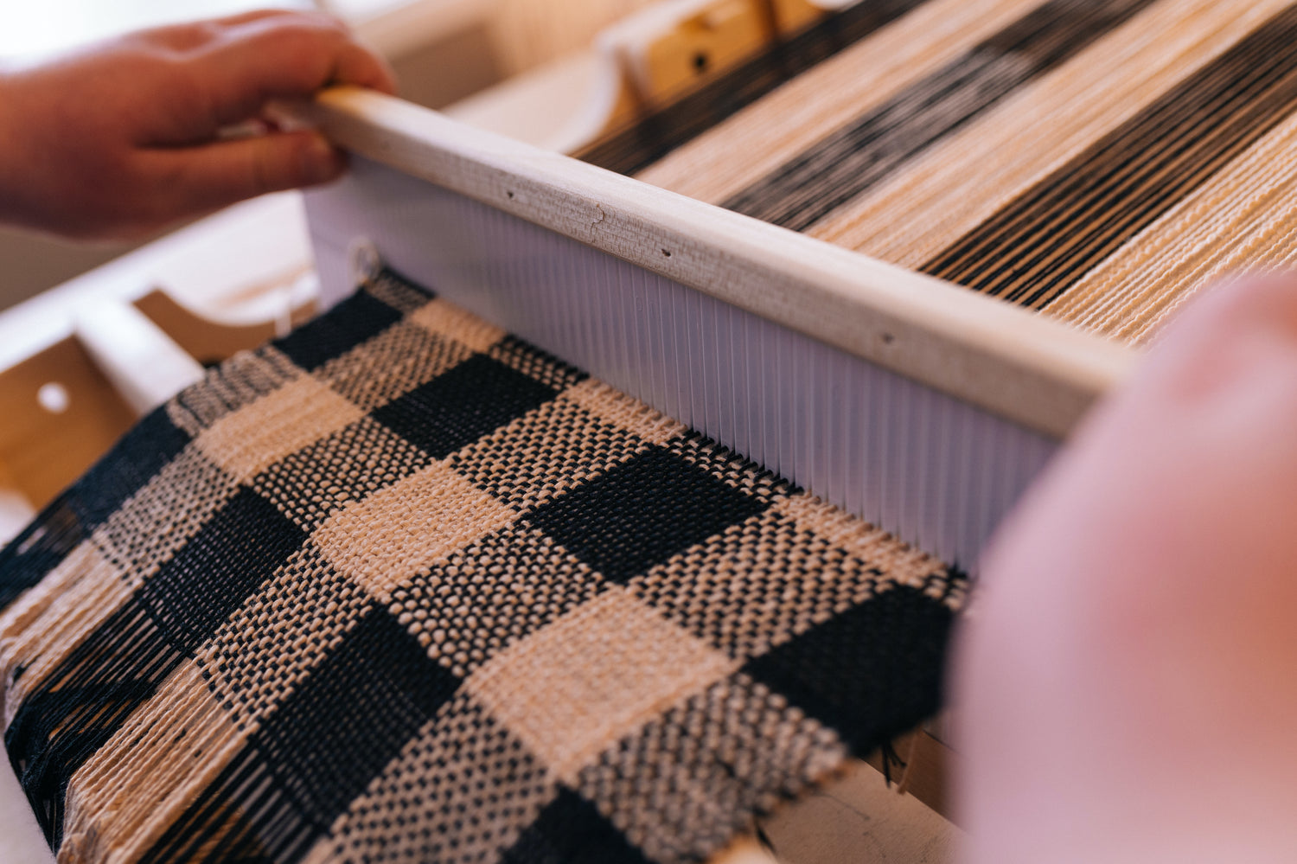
Input: Is the spot at 1089,378 more remote from the camera than the spot at 250,485? Yes or no?
Output: no
Input: How far does the wooden dowel at 750,264 lie from the point of view of this shot?
Output: 0.562 m
Input: Is the spot at 590,215 or the spot at 1134,440 the nearer one?
Output: the spot at 1134,440
